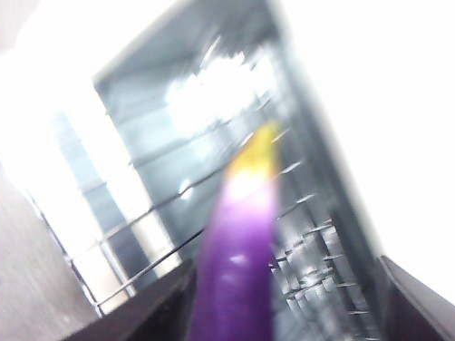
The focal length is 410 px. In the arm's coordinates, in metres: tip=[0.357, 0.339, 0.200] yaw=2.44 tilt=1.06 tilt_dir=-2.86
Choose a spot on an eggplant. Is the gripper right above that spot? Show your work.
Eggplant: at (231, 293)
Spot straight below the gripper: (71, 315)
Gap right in the picture ≈ 0.024 m
Gap up in the picture ≈ 0.002 m
Picture right, in the arm's axes = (cos(yaw), sin(yaw)) = (cos(2.44), sin(2.44)) = (-0.764, 0.645)
Picture up, in the arm's axes = (-sin(yaw), cos(yaw)) = (-0.645, -0.764)
Move = gap right × picture right + gap up × picture up = 0.024 × (-0.764, 0.645) + 0.002 × (-0.645, -0.764) = (-0.020, 0.014) m
Goal = tip + move = (0.357, 0.339) + (-0.020, 0.014) = (0.337, 0.353) m
Distance to move = √((-0.020)² + 0.014²) = 0.024 m
Lined up (within 0.02 m)? 0.024 ≥ 0.02, so no
